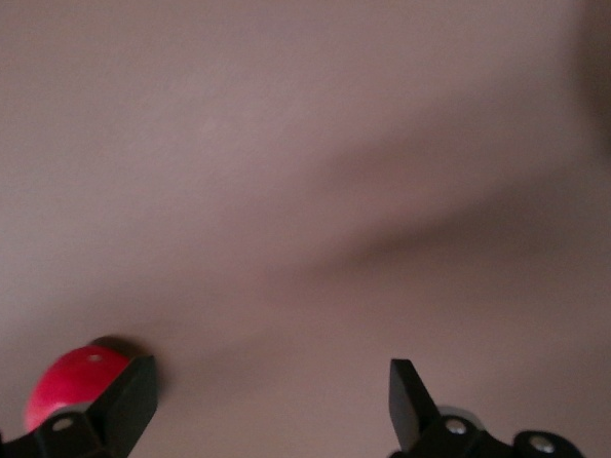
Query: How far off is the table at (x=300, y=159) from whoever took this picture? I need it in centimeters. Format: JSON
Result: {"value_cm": 27.9}
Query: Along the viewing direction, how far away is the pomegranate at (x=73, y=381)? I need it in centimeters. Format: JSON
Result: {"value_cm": 28.7}
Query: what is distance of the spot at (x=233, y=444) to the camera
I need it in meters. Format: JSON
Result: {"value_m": 0.348}
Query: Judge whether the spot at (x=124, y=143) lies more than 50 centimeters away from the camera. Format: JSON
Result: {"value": false}
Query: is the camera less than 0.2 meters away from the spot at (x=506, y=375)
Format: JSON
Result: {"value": false}
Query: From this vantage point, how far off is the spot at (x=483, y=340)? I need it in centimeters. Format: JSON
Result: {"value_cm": 29.5}
